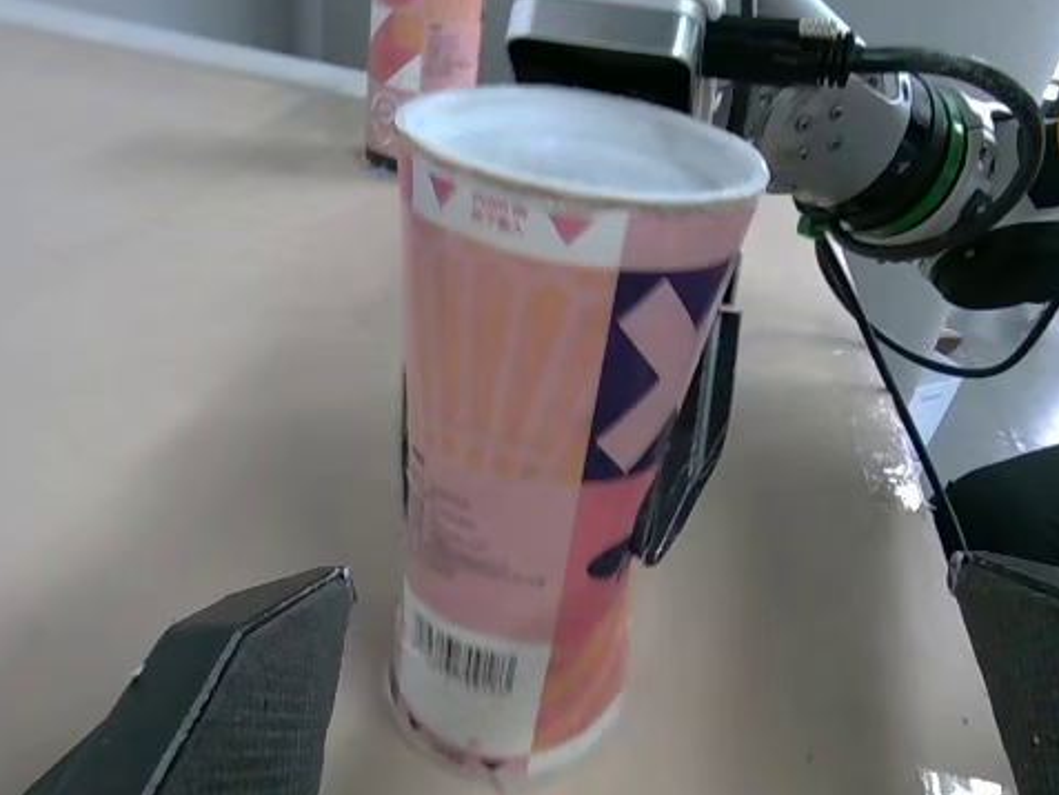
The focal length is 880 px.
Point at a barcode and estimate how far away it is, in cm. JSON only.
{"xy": [480, 669], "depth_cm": 19.2}
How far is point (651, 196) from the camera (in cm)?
13.0
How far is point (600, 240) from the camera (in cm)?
13.3
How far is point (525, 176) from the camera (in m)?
0.128
